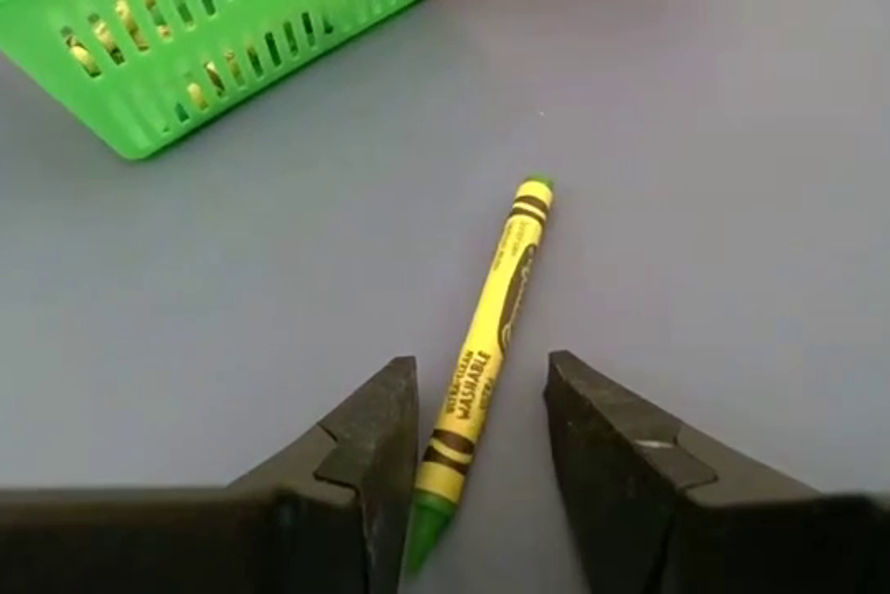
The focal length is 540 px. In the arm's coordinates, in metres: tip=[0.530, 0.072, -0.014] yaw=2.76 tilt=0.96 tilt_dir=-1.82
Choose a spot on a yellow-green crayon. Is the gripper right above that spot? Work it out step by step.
Yellow-green crayon: pixel (487, 345)
Spot straight below the gripper: (484, 385)
Gap right in the picture: about 0.002 m
Gap up in the picture: about 0.001 m
Picture right, in the arm's axes = (cos(yaw), sin(yaw)) = (cos(2.76), sin(2.76)) = (-0.928, 0.372)
Picture up, in the arm's axes = (-sin(yaw), cos(yaw)) = (-0.372, -0.928)
Move = gap right * picture right + gap up * picture up = 0.002 * (-0.928, 0.372) + 0.001 * (-0.372, -0.928) = (-0.002, 0.000) m
Target = tip + move = (0.530, 0.072) + (-0.002, 0.000) = (0.528, 0.072) m
Length of the move = sqrt((-0.002)^2 + 0.000^2) = 0.002 m
Lined up (within 0.02 m)? 0.002 < 0.02, so yes
